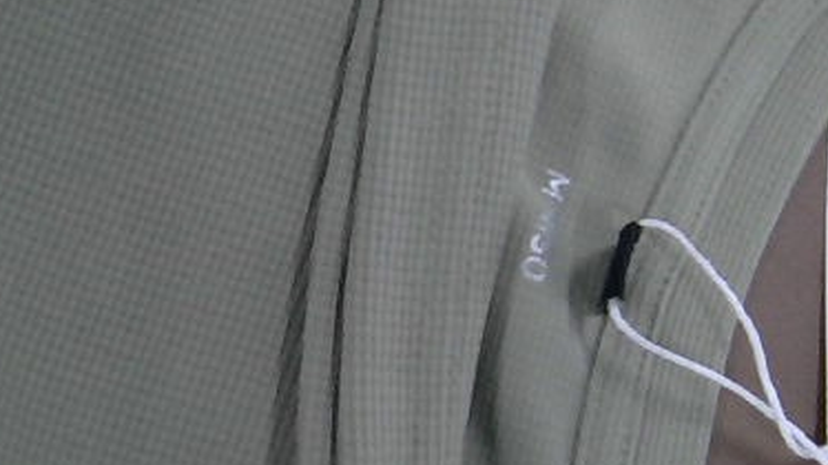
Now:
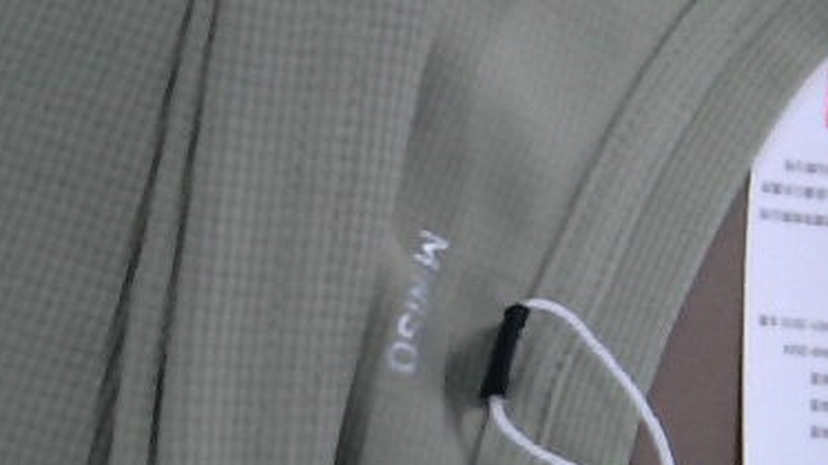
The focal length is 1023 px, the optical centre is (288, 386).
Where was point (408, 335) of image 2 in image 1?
[539, 251]
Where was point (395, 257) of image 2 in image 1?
[527, 190]
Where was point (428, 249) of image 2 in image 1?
[553, 184]
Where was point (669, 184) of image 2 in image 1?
[759, 130]
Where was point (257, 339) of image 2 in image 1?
[416, 253]
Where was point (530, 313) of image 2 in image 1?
[642, 231]
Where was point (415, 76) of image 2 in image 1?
[542, 41]
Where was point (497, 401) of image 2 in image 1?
[614, 304]
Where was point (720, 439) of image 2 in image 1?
[806, 347]
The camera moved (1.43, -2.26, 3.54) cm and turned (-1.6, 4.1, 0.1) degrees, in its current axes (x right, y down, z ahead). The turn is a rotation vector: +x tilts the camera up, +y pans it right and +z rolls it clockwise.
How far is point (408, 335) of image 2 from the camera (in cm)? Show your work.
Match in image 1: (539, 251)
Lens distortion: small
Corrected for the turn = (539, 251) rotated by (1.6, -4.1, -0.1) degrees = (463, 224)
Shift in y = 224 − 335 = -111 px
Pixels from centre = 224 − 386 = -162 px
Depth = (focal length × move down − pixels from centre × move ahead) ÷ shift = (1023 × (-2.26) − (-162) × 3.54) ÷ (-111) = (-2311.98 − (-573.48)) ÷ (-111) = -1738.5 ÷ (-111) = 15.7 cm
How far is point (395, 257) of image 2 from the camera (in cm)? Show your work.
Match in image 1: (527, 190)
Lens distortion: small
Corrected for the turn = (527, 190) rotated by (1.6, -4.1, -0.1) degrees = (452, 163)
Shift in y = 163 − 257 = -94 px
Pixels from centre = 163 − 386 = -223 px
Depth = (focal length × move down − pixels from centre × move ahead) ÷ shift = (1023 × (-2.26) − (-223) × 3.54) ÷ (-94) = (-2311.98 − (-789.42)) ÷ (-94) = -1522.56 ÷ (-94) = 16.2 cm
